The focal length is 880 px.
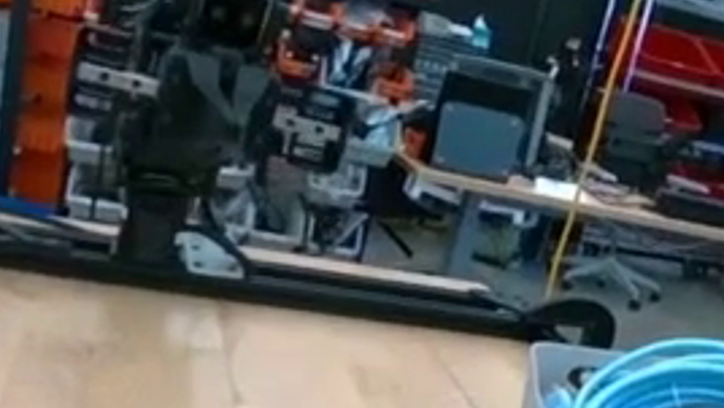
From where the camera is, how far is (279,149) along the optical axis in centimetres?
59.7

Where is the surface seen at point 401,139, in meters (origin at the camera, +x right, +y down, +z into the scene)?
(0.111, -0.179, 2.529)

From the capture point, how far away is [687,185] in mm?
2994

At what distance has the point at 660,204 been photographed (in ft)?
9.217

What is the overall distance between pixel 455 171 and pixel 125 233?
1.792 meters

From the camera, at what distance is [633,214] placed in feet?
8.723

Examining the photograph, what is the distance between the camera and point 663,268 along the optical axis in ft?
16.891

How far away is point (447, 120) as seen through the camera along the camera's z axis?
2.431m

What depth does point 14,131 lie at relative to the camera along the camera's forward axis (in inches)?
108.57

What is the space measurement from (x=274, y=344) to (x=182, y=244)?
0.155m

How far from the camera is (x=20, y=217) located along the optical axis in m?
0.828

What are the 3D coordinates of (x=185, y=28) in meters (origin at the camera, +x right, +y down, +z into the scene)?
(-0.114, -0.112, 0.577)

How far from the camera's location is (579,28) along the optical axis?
4.362 meters

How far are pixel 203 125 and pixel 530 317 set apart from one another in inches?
16.84

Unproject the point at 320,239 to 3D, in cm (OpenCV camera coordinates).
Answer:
(-11.9, 10.4, 248.9)

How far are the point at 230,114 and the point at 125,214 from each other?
26.2 cm

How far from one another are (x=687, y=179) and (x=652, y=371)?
2.776 meters

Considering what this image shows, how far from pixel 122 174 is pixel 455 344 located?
324 mm
